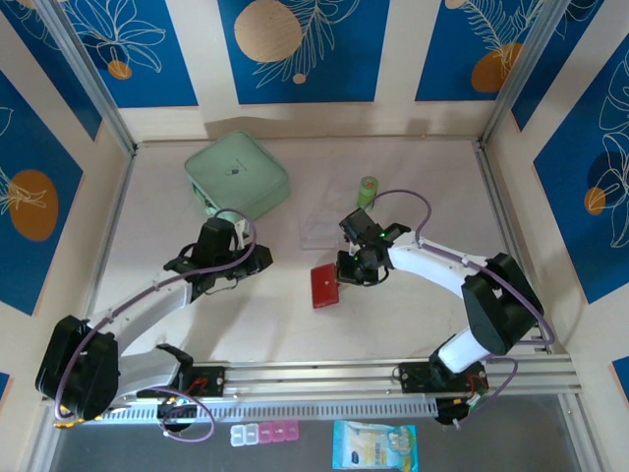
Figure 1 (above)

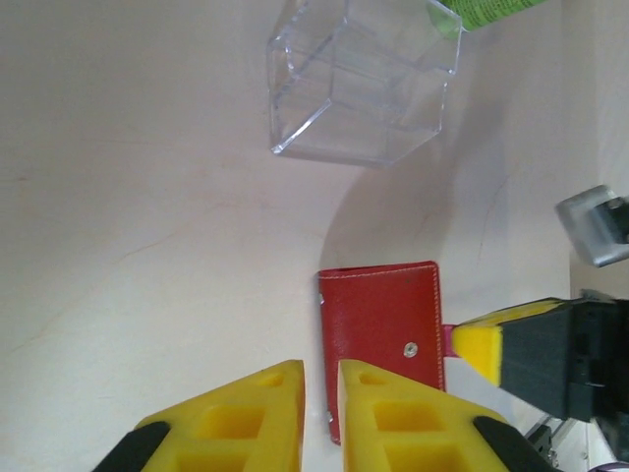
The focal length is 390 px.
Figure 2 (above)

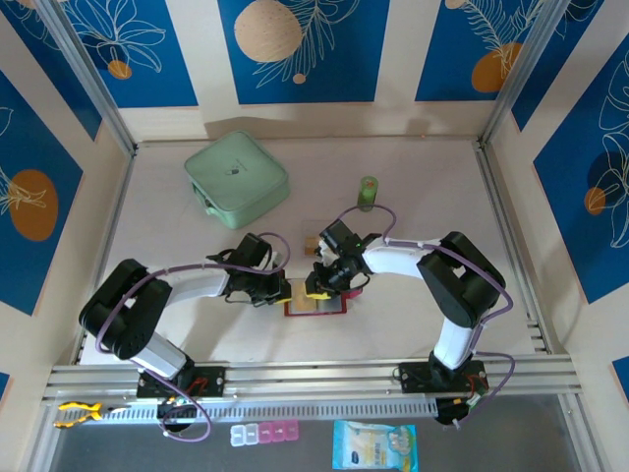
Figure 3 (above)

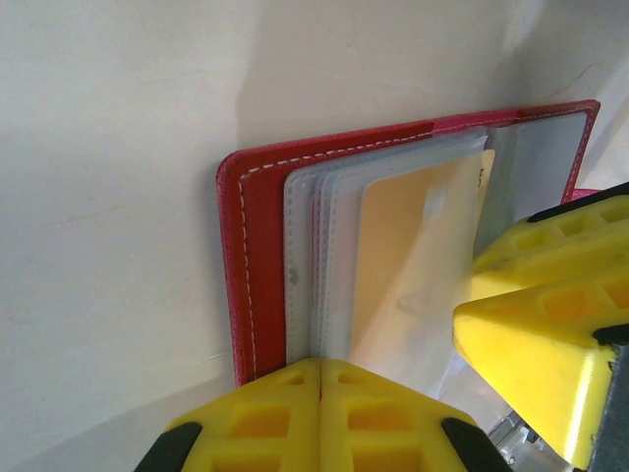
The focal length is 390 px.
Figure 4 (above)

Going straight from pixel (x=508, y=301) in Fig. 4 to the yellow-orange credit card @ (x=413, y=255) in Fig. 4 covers twenty-seven millimetres.
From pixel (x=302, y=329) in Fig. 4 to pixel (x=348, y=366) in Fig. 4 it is thirteen millimetres.
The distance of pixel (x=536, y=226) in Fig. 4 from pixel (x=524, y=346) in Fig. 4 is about fifty millimetres.
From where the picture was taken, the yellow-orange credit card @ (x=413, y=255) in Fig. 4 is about one hundred millimetres away.
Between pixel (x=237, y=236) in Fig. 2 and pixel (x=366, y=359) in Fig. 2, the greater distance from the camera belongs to pixel (x=366, y=359) in Fig. 2.
